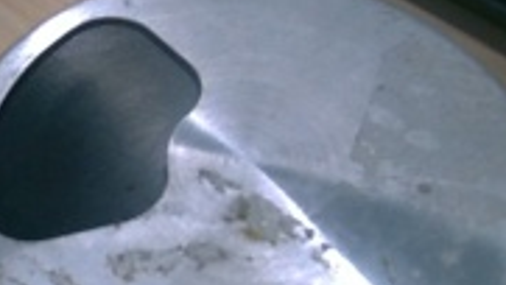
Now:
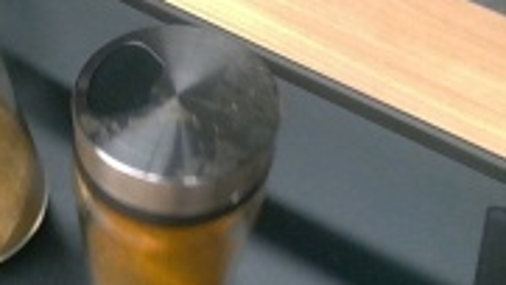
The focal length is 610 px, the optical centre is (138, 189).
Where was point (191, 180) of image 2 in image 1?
out of view
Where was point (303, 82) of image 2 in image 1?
out of view
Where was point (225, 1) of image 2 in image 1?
out of view
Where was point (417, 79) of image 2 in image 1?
out of view
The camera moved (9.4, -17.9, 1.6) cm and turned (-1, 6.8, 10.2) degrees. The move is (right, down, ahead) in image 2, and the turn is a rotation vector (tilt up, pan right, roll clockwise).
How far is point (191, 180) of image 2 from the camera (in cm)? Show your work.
In image 1: out of view, so can't triangulate
Depth: about 14.8 cm
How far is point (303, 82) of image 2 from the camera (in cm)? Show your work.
In image 1: out of view, so can't triangulate
Depth: about 30.7 cm
